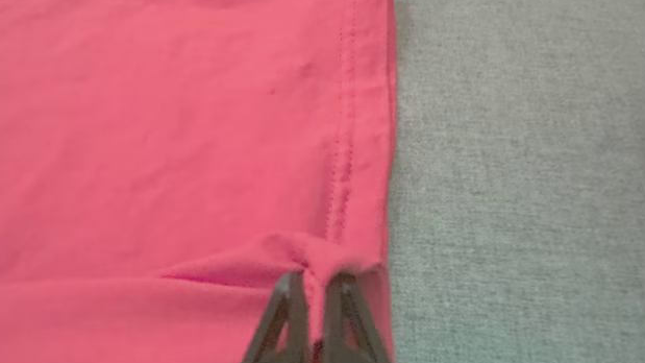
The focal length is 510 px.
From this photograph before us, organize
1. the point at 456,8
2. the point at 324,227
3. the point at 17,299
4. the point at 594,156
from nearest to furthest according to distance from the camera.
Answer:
1. the point at 17,299
2. the point at 324,227
3. the point at 594,156
4. the point at 456,8

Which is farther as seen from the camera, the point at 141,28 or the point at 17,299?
the point at 141,28

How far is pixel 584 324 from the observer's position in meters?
0.140

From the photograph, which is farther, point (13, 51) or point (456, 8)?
point (456, 8)

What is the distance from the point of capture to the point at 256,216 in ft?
0.501

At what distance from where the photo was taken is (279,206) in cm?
15.5

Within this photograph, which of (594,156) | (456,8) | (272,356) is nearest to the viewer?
(272,356)

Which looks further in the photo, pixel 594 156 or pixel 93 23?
pixel 93 23

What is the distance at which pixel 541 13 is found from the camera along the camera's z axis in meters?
0.226

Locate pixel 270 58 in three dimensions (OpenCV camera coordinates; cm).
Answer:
(-1.9, -4.4, 19.5)

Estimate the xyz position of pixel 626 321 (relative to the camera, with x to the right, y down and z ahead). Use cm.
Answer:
(8.5, 3.9, 14.1)

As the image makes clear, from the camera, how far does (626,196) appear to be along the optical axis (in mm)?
166

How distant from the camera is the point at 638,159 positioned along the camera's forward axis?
0.176 meters

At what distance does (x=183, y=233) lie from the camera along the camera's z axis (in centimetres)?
15.0

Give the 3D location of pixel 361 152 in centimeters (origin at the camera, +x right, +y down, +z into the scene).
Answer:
(1.2, -0.9, 16.4)

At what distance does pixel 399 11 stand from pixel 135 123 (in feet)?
0.385

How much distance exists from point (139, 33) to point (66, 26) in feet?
0.102

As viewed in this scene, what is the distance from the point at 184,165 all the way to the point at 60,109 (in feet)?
0.177

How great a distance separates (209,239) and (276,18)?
4.02 inches

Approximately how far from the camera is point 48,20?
21.3cm

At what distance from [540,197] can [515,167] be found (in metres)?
0.013

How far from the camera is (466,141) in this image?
6.99 inches

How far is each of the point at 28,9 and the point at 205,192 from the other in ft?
0.418
